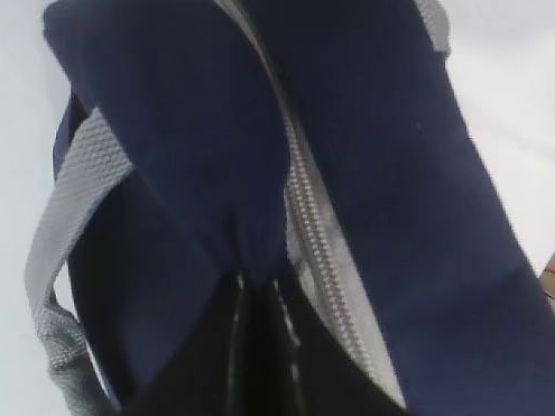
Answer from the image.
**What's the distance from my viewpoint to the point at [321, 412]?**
approximately 0.072 meters

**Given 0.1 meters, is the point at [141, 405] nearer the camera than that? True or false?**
true

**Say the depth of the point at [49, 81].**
approximately 0.373 meters

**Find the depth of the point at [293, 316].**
approximately 0.098 meters

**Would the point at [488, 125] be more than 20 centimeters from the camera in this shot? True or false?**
true

